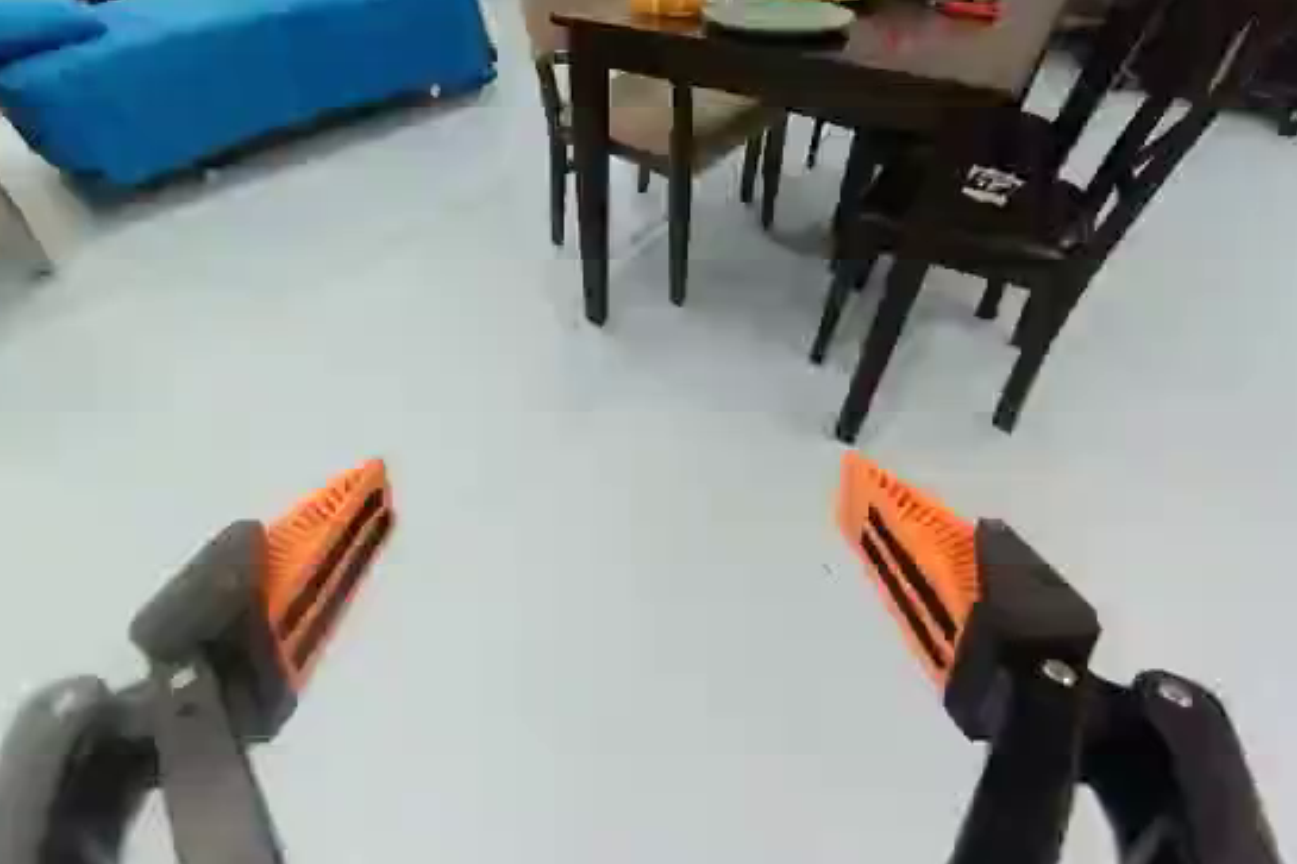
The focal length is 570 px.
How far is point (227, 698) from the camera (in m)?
0.103
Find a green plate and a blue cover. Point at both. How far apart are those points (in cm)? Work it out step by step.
Green plate: pixel (765, 15), depth ≈ 96.7 cm
Blue cover: pixel (203, 67), depth ≈ 192.7 cm
Offset in the image plane ≈ 171.5 cm
Depth offset = 192.7 − 96.7 = 96.0 cm
Straight-line distance = √(offset in the image plane² + depth offset²) = √(171.5² + 96.0²) = 196.5 cm
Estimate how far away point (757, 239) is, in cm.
181.5
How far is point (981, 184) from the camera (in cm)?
106.0
